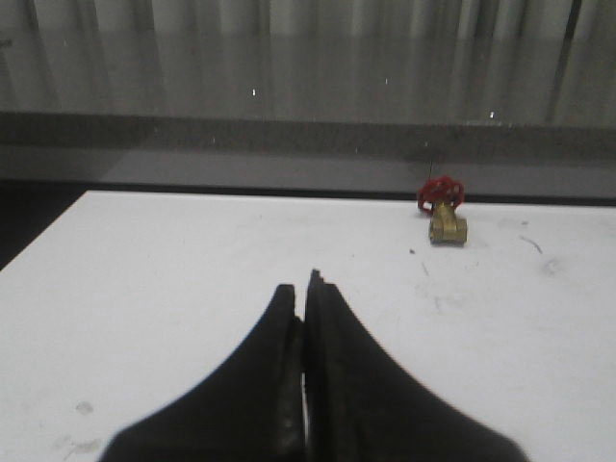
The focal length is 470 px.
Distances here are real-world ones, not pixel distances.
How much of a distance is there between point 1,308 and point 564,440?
1.391 feet

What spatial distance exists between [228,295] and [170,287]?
0.054 meters

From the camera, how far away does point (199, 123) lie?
1.781 feet

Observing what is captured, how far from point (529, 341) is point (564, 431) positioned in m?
0.079

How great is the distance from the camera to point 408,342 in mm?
359

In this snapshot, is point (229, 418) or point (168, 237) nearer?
point (229, 418)

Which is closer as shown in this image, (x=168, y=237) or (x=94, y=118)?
(x=168, y=237)

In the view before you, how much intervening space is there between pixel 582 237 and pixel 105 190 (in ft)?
1.802

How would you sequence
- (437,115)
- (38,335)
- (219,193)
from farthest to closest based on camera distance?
(219,193)
(437,115)
(38,335)

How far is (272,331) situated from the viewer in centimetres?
9.6

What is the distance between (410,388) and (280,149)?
0.490 m

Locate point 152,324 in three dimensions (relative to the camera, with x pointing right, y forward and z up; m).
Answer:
(-0.123, 0.375, -0.091)

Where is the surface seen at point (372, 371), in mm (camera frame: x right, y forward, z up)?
(11, 79, -27)

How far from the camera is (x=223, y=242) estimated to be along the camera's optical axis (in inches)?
19.10

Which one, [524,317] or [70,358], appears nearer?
[70,358]

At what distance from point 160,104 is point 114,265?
226mm

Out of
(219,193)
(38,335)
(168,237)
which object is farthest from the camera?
(219,193)

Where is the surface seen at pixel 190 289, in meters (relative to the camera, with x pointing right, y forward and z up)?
(-0.104, 0.415, -0.070)

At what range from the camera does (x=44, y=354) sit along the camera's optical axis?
0.345 meters

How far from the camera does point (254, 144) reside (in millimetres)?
552

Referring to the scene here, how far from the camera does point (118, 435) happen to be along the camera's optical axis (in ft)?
0.195

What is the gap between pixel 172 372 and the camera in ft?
1.087

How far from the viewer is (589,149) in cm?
52.3
